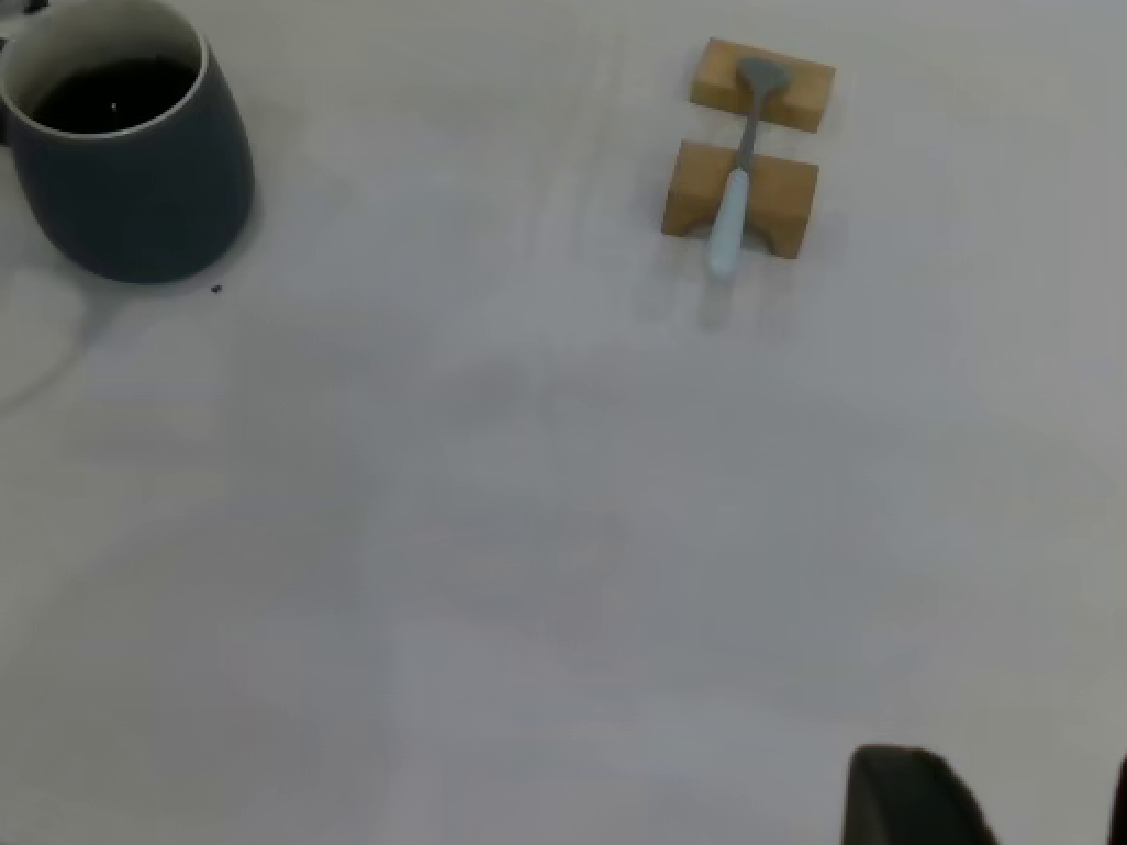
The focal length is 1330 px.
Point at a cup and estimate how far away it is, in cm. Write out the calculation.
Position in the image: (143, 200)
Edge pixels: (22, 185), (226, 89)
Span in the image = sqrt((226 - 22)^2 + (185 - 89)^2) = 225 px
Actual span ≈ 8.8 cm
Distance = focal length * actual span / span in the image = 1330 * 8.8 / 225 = 52.0 cm
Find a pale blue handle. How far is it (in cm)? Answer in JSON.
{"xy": [723, 244], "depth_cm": 53.4}
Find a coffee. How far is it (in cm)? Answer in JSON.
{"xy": [119, 95], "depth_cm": 55.5}
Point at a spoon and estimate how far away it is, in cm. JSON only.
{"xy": [763, 77], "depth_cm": 60.0}
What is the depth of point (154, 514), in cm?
51.0
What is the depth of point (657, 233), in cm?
57.9
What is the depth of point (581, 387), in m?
0.54
